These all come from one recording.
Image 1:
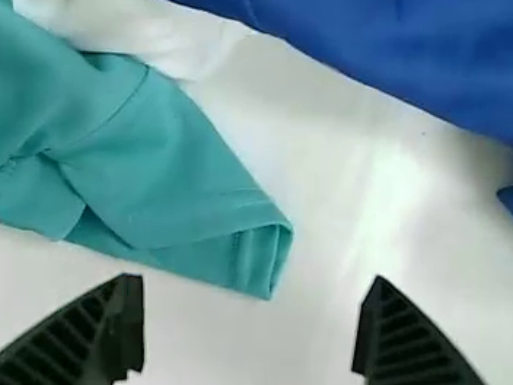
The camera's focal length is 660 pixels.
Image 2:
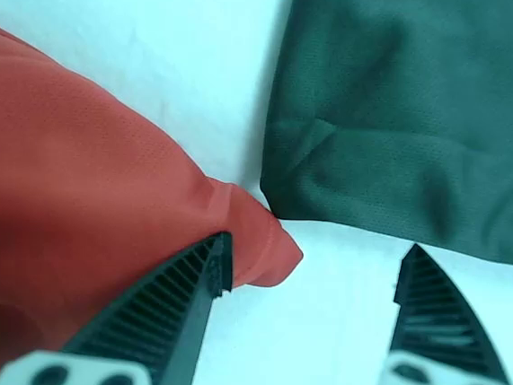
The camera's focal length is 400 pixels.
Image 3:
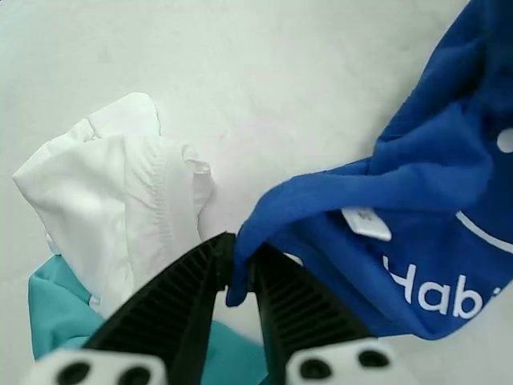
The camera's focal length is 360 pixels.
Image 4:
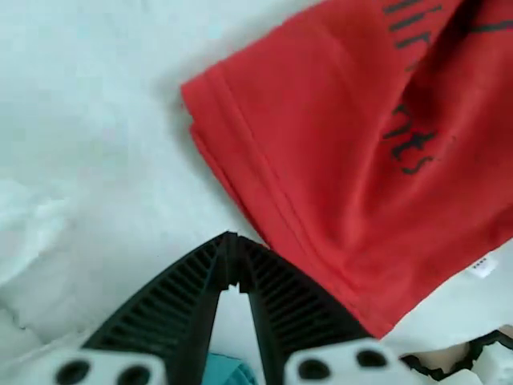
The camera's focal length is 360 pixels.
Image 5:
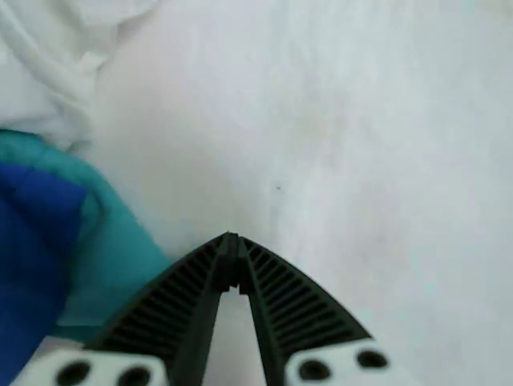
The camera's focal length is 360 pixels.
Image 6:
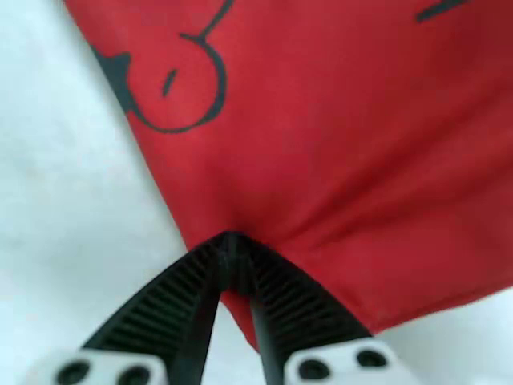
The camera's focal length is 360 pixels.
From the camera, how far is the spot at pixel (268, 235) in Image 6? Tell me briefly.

13.2 centimeters.

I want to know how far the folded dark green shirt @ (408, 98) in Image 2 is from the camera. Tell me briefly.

Somewhere near 14.4 centimeters.

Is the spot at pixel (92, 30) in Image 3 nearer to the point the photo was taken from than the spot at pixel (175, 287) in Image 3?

no

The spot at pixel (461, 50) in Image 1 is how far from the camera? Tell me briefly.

23.9 centimeters from the camera.

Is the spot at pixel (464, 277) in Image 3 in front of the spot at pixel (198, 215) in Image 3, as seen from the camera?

yes

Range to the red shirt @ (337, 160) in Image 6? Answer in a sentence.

I'd say 12.4 centimeters.

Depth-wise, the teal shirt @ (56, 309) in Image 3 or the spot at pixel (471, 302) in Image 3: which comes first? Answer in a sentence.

The spot at pixel (471, 302) in Image 3 is closer.

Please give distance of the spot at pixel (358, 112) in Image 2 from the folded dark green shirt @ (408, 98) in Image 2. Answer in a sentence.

I'd say 1.8 centimeters.

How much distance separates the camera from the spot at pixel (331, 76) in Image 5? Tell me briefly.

Close to 13.0 centimeters.

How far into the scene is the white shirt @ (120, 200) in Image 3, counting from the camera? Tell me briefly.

Somewhere near 25.5 centimeters.

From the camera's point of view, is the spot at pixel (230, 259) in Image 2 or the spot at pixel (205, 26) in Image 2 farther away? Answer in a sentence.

The spot at pixel (205, 26) in Image 2, it's more distant.

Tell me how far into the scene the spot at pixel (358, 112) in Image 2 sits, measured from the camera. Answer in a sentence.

The spot at pixel (358, 112) in Image 2 sits about 14.6 centimeters away.

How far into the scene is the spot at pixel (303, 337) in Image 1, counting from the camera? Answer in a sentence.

That's 27.0 centimeters.

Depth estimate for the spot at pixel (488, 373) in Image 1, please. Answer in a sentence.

I'd say 26.6 centimeters.

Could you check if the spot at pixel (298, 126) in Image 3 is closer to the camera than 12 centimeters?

no

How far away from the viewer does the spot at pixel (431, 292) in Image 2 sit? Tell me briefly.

Depth: 10.0 centimeters.

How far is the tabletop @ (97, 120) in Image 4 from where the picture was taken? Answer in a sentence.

I'd estimate 15.3 centimeters.

